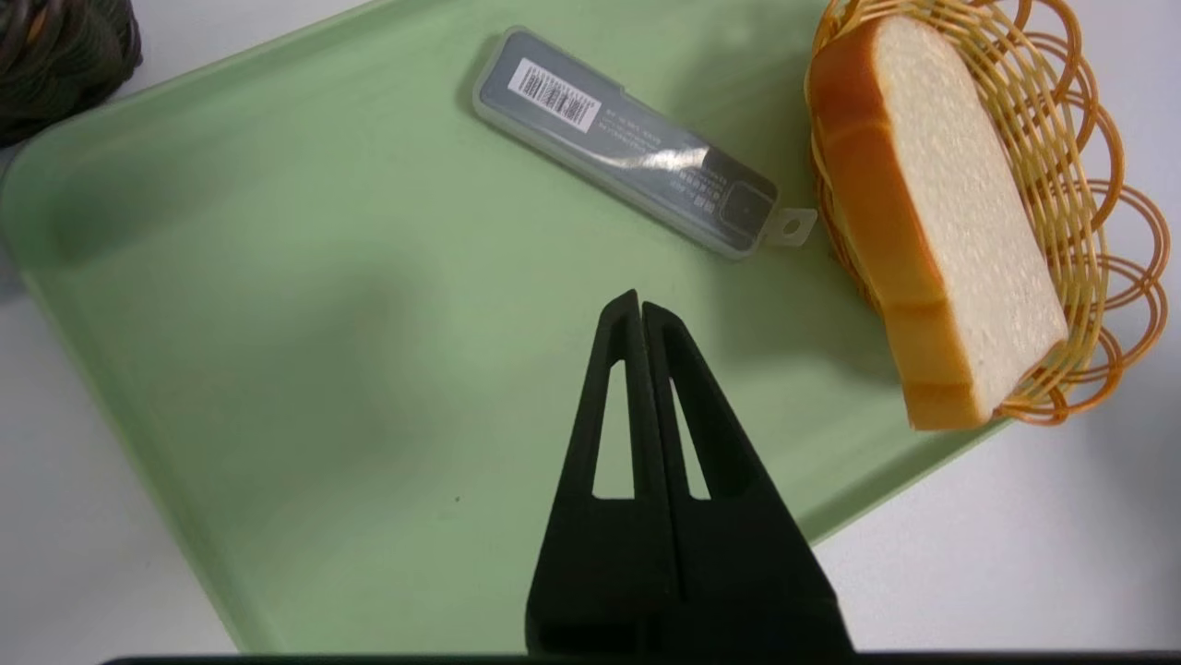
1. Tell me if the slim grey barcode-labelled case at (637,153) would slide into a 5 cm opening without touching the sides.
Yes.
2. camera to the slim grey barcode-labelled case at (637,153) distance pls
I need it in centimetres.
23.2 cm.
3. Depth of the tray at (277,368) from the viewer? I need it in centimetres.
22.2 cm.
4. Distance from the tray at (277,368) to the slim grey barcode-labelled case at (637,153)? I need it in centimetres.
16.0 cm.
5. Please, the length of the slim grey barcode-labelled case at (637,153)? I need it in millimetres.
137 mm.
